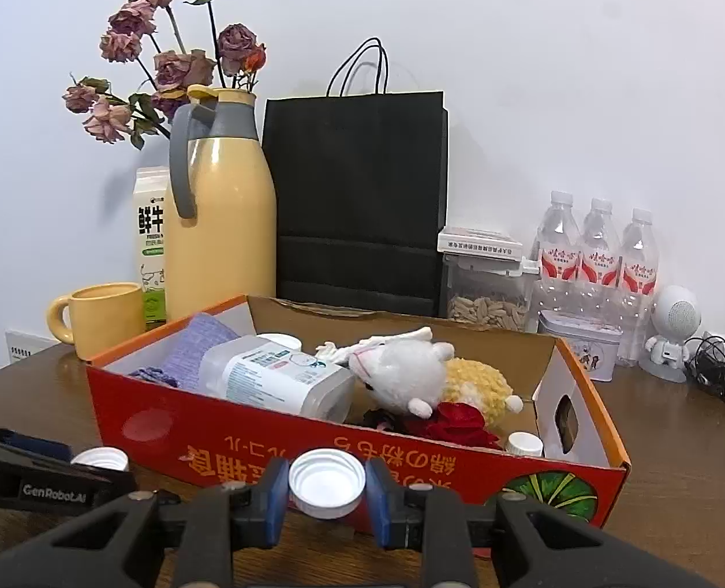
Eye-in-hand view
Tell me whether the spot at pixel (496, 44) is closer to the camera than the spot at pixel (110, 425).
No.
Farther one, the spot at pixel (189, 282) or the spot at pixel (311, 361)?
spot at pixel (189, 282)
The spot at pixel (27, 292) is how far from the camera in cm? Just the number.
91.3
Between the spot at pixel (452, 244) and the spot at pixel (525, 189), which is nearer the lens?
spot at pixel (452, 244)
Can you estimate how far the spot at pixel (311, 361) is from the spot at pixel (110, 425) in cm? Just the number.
14.5
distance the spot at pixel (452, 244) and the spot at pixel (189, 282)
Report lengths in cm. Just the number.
29.4
